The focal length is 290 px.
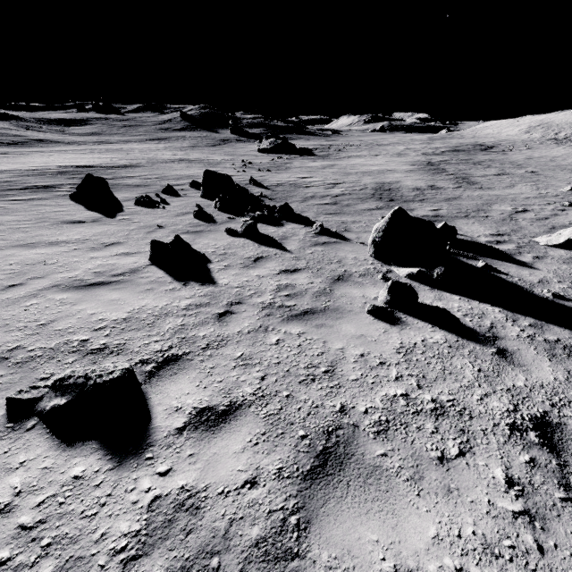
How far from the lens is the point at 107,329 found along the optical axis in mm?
4105

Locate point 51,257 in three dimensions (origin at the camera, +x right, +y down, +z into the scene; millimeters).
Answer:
(-5515, -662, 6723)

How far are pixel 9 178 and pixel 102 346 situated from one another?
2244 centimetres

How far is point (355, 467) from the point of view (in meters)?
2.40

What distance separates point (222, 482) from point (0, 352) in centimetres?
338

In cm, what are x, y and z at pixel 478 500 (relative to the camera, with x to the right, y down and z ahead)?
(149, 166, 221)

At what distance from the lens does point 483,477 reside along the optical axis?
238 cm

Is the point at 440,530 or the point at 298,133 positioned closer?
the point at 440,530

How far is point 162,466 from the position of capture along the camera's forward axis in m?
2.33

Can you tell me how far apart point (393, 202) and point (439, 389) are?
12.9m

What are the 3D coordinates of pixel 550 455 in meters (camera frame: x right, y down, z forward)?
(2.41, 1.54, 2.61)

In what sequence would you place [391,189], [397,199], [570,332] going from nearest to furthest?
1. [570,332]
2. [397,199]
3. [391,189]

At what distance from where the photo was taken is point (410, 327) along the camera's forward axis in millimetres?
4535

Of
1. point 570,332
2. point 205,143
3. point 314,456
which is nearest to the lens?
point 314,456

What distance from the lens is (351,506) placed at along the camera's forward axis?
6.98 feet

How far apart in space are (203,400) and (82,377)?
1242mm

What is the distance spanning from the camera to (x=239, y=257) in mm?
7199

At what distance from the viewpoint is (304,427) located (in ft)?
9.01

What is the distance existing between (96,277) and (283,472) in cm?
540

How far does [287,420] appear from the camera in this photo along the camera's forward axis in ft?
9.23

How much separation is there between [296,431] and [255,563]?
102 centimetres

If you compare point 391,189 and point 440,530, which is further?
point 391,189
